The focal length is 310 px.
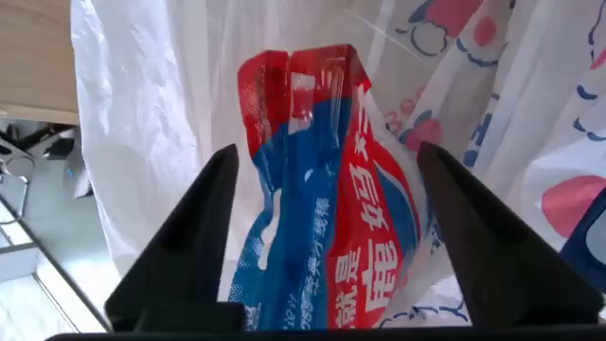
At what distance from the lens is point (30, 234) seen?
2.211m

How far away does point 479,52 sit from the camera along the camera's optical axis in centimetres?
18.4

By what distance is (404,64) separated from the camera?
216mm

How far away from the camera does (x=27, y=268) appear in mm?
2054

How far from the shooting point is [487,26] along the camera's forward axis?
0.596 ft

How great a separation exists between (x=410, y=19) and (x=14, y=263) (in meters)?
2.758

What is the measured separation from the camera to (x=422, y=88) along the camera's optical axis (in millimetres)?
207

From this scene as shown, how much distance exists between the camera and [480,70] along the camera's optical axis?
182mm

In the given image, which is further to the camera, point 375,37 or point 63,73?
point 63,73

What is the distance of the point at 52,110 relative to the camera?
43.7 centimetres

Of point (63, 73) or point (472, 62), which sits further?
point (63, 73)

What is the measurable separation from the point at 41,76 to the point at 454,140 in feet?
1.655

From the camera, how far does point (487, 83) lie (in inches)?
7.03

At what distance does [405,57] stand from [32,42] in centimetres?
45.3

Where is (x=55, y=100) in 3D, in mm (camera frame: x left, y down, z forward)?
(349, -99, 433)

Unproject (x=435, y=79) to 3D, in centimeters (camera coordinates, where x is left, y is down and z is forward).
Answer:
(-8.8, -6.0, 20.2)

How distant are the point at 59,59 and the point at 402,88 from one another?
1.489 feet

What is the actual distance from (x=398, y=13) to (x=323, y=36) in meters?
0.057

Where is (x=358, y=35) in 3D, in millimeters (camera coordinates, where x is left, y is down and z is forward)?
(-43, -103, 234)

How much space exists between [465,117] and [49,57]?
1.635 feet
